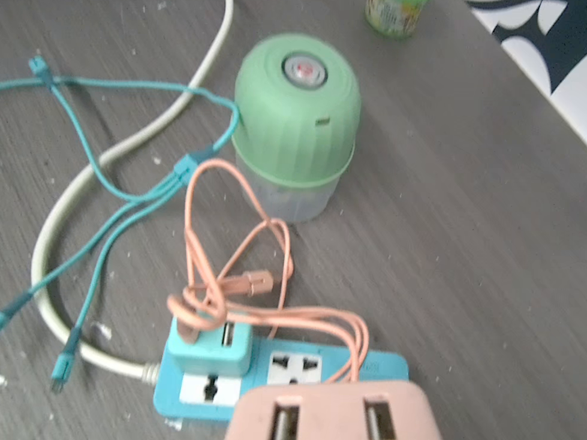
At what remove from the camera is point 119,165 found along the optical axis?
35.0 cm

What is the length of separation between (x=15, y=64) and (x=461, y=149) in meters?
0.40

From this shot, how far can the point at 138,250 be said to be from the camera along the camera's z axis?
315 mm

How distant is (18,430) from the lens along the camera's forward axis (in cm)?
25.2

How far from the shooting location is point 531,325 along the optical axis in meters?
0.32

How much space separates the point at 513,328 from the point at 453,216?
0.11 metres

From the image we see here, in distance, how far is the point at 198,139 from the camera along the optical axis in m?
0.37

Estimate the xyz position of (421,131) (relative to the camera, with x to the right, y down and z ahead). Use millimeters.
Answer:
(133, -84, 412)

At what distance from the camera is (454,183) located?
1.255ft

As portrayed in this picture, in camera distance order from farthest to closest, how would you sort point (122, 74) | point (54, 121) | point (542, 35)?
point (542, 35), point (122, 74), point (54, 121)

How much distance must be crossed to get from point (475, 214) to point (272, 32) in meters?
0.27

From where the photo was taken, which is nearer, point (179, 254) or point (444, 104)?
point (179, 254)

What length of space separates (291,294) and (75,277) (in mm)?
146

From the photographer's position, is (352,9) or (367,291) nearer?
(367,291)

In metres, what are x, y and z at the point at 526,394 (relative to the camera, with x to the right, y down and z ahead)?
(0.185, 0.130, 0.284)

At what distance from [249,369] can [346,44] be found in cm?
35.1

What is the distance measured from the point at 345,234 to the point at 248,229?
8.0 cm

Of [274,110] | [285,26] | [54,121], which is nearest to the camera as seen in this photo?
[274,110]

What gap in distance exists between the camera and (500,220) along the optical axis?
0.37 m

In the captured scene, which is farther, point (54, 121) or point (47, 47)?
point (47, 47)

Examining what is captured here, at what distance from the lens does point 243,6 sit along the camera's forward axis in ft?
1.53

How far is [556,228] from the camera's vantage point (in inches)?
14.62

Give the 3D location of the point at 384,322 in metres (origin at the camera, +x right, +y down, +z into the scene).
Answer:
(0.071, 0.076, 0.303)
